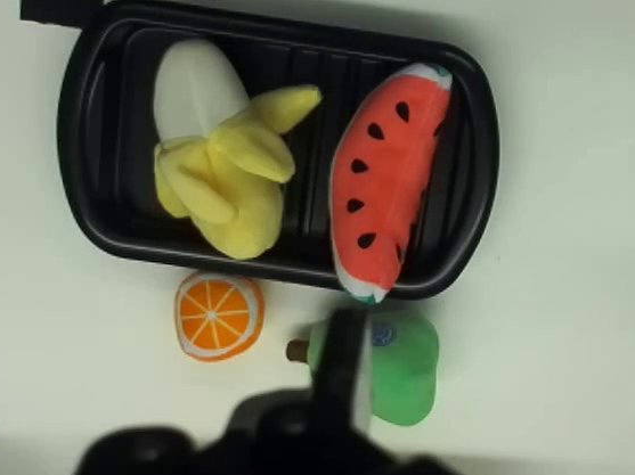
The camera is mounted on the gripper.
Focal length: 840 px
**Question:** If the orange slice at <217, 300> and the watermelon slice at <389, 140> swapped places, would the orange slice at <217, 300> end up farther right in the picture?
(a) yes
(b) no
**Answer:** a

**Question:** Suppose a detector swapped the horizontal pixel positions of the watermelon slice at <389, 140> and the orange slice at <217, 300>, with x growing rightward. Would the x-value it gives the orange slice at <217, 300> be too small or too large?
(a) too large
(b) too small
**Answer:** a

